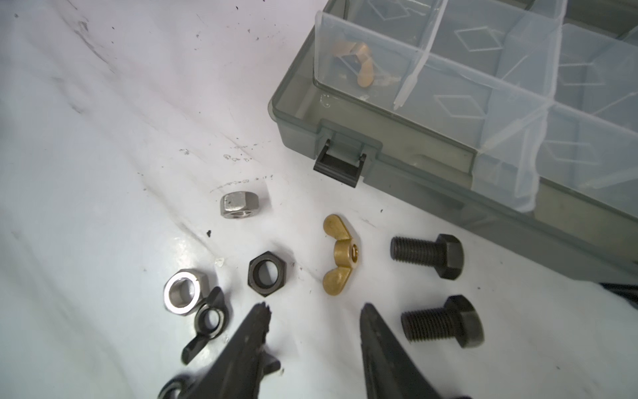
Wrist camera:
Which direction, right or left, do you sweep the black bolt located at <453, 320> to get it farther from the gripper, as the camera sees it? Right.
If a gripper meant to grasp the leftmost of the black bolt located at <453, 320> or the brass wing nut located at <346, 250> in the image slipped onto the other one, which did it end up grasping? The black bolt.
